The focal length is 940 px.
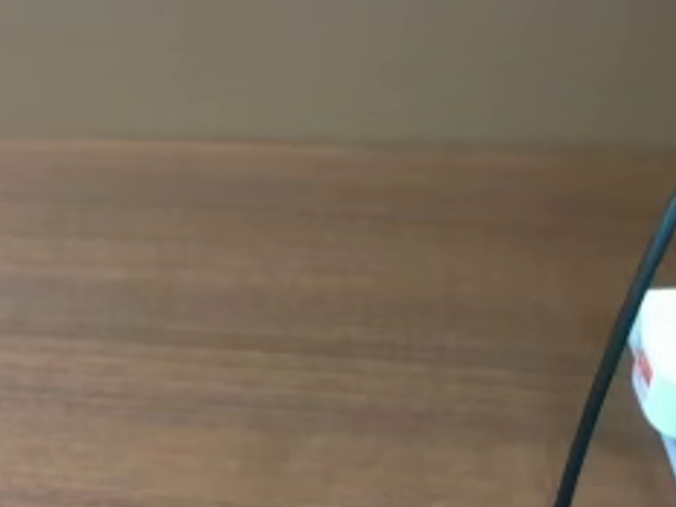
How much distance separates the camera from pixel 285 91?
0.633m

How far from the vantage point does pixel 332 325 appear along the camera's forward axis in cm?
45.8

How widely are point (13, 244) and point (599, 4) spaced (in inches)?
15.30

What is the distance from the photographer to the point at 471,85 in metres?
0.628

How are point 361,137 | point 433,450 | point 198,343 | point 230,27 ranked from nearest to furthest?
point 433,450
point 198,343
point 230,27
point 361,137

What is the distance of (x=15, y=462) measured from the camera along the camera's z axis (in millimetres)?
372

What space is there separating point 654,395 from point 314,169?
0.303m

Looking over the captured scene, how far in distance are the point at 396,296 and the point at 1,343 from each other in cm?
19.2

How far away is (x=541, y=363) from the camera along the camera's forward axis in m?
0.435

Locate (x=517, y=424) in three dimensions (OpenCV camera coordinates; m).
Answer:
(0.073, 0.069, 0.399)

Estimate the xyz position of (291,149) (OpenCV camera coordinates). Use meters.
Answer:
(-0.032, -0.071, 0.634)

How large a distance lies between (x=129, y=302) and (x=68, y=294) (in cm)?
3.4

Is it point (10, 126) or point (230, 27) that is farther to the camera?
point (10, 126)

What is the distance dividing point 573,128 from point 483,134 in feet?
0.197

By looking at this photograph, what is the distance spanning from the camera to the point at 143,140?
0.646m

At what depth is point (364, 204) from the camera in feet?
1.863

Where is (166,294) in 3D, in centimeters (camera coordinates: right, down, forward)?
(-8.7, 2.0, 47.8)

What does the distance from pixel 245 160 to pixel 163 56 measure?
9.1 cm

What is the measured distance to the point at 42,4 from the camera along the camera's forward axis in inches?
23.78

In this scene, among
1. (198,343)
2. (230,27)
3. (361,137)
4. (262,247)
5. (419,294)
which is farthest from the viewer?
(361,137)

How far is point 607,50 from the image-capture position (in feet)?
2.014

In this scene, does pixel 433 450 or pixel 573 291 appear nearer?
pixel 433 450
